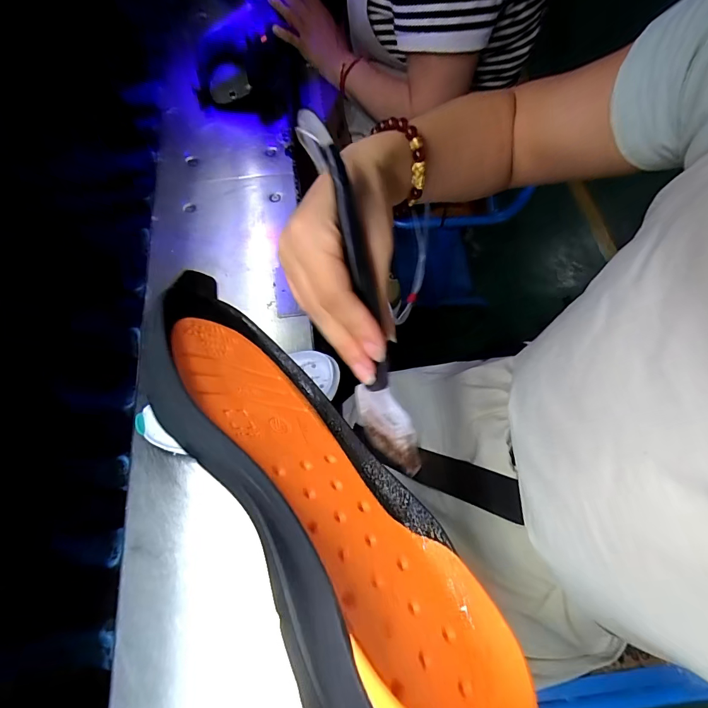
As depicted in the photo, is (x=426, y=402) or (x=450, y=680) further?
(x=426, y=402)

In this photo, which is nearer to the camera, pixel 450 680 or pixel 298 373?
pixel 450 680

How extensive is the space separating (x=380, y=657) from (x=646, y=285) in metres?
0.20

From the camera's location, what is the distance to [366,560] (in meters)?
0.21

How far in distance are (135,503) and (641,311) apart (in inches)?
19.81

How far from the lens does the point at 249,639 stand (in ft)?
1.34

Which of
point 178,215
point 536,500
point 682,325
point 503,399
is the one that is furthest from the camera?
point 178,215

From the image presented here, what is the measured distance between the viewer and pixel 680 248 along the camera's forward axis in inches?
6.28

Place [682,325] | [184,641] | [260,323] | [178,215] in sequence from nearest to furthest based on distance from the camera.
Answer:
[682,325]
[184,641]
[260,323]
[178,215]

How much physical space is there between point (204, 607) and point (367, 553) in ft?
1.00

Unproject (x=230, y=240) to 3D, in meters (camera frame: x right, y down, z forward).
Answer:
(-0.188, -0.173, 0.598)

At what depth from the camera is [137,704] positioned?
1.244ft

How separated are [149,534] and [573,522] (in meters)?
0.43

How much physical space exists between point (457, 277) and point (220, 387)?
1.08 m

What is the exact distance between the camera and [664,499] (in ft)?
0.53

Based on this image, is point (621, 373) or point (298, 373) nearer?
point (621, 373)

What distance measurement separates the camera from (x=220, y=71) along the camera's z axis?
587 mm

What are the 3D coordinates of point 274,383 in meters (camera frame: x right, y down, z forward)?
(-0.060, 0.022, 0.295)

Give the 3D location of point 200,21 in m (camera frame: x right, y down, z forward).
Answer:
(-0.305, -0.659, 0.782)

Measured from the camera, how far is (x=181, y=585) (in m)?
0.42

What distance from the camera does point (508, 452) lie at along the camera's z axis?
12.80 inches

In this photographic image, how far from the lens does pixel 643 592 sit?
0.18m

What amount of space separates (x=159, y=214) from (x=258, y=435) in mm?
512
